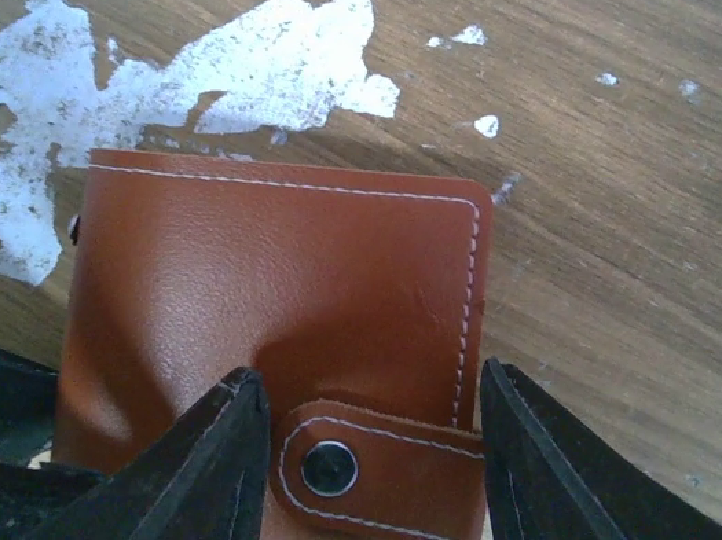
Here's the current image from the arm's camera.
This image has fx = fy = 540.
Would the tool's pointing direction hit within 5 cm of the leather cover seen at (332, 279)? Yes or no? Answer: yes
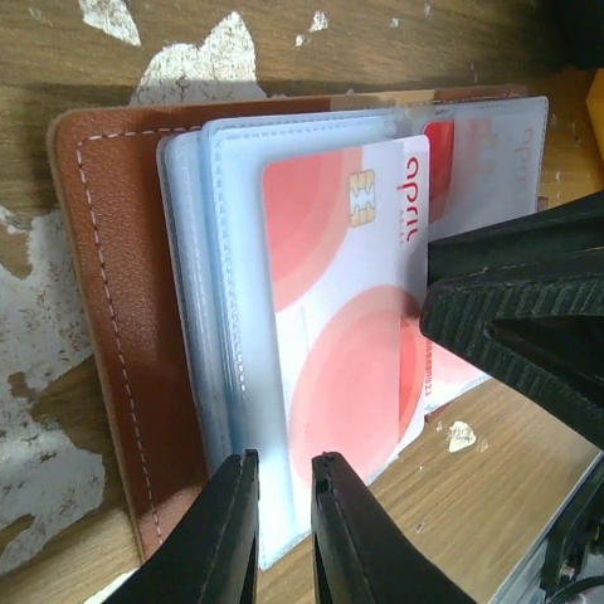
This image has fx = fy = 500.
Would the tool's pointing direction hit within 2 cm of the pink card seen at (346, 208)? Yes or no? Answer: no
